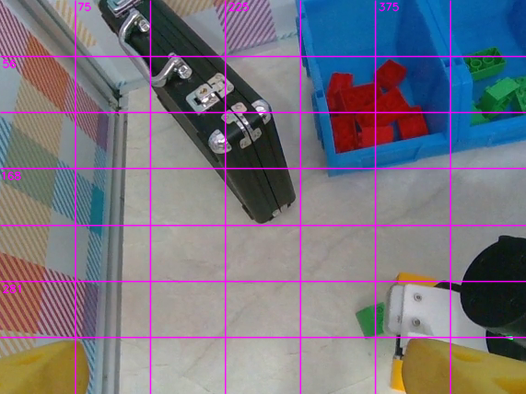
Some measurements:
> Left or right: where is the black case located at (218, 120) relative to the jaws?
left
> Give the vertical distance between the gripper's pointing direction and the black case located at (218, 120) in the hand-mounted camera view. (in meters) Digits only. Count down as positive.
-0.013
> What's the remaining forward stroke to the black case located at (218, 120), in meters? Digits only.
0.260
